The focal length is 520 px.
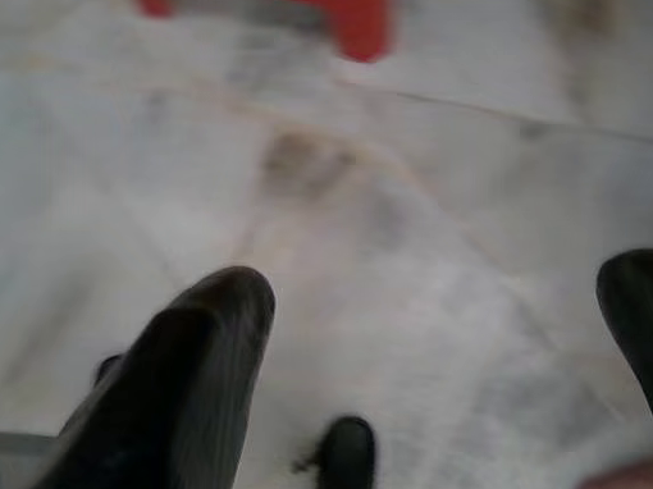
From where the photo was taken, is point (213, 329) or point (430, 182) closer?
point (213, 329)

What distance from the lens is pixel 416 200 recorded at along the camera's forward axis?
2.051 ft

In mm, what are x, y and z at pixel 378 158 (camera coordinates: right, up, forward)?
(64, 106, 638)

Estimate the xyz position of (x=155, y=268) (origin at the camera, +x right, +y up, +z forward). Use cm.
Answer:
(-21.5, -3.0, 66.4)

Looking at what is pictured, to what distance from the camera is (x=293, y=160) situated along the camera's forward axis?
651 mm

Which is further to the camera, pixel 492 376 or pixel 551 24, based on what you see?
pixel 551 24

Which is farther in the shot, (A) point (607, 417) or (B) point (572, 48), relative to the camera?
(B) point (572, 48)

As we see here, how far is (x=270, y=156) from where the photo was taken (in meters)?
0.66

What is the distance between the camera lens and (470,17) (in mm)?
740

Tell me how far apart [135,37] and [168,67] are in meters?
0.09

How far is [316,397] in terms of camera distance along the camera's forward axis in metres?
0.60

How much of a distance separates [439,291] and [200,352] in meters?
0.56

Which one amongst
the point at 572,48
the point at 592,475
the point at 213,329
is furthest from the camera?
the point at 572,48

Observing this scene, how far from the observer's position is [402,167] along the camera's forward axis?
2.081ft

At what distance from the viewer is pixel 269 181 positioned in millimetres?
653

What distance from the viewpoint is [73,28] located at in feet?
2.72

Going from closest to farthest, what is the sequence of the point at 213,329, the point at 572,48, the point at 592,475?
1. the point at 213,329
2. the point at 592,475
3. the point at 572,48

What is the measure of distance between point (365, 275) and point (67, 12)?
63.9cm

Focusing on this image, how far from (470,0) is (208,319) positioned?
80.6 cm

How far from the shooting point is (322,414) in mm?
594

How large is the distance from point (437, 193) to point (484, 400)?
0.25 meters

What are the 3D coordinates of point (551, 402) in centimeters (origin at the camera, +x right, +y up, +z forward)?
(25.4, -17.9, 56.3)

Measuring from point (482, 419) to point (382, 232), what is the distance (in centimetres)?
24.5
